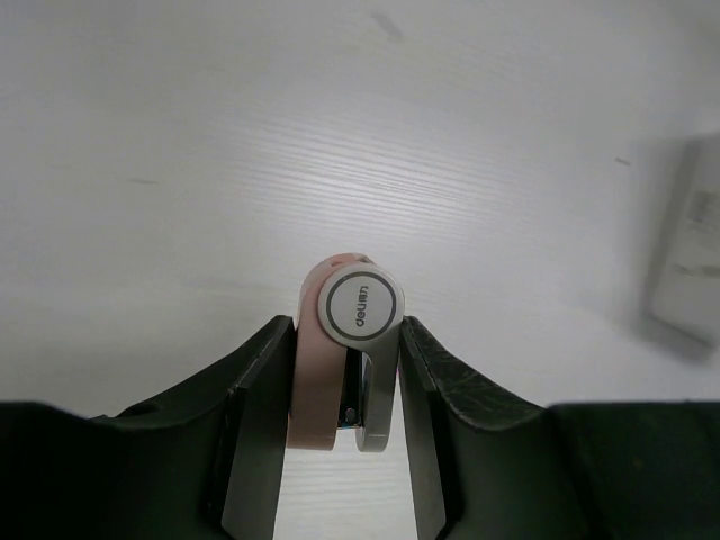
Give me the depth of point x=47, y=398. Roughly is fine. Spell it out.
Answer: One hundred ninety-eight millimetres.
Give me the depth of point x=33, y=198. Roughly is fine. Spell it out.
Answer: One hundred ninety-four millimetres.
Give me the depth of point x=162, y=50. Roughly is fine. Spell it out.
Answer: Two hundred nine millimetres.
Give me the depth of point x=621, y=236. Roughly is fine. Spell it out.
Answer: Three hundred ten millimetres.
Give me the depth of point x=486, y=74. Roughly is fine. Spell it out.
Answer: Two hundred sixty-eight millimetres.
